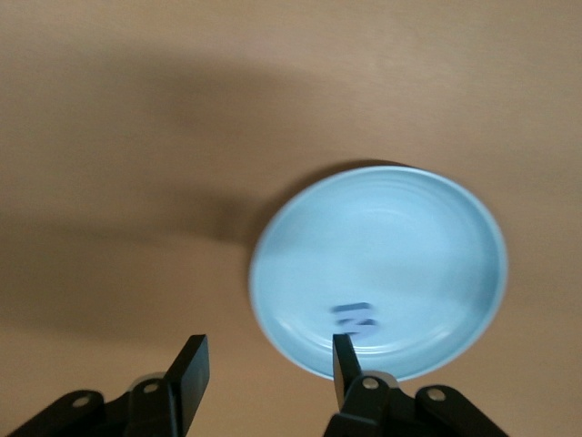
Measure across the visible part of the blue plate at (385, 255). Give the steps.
Real span: about 19.5 cm
Edge pixels: (250, 269), (506, 275)
Span in pixels = sqrt((506 - 250)^2 + (275 - 269)^2) = 256 px
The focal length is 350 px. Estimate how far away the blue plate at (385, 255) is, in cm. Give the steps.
Depth = focal length * real span / span in pixels = 350 * 19.5 / 256 = 26.7 cm
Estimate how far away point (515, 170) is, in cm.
26.4
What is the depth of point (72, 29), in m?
0.235
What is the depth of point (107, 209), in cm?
28.1
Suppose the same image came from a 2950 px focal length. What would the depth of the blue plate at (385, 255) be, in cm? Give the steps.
Depth = focal length * real span / span in pixels = 2950 * 19.5 / 256 = 224.7 cm
